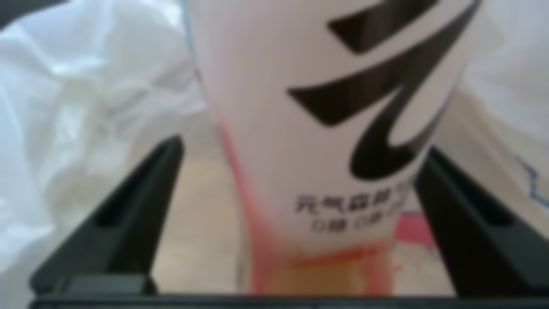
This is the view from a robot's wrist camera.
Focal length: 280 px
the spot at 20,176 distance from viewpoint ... 8 cm
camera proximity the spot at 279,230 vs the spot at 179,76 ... the spot at 279,230
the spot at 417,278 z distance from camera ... 15 cm
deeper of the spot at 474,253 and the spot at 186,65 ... the spot at 186,65
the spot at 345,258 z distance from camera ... 8 cm
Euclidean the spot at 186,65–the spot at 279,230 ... 11 cm
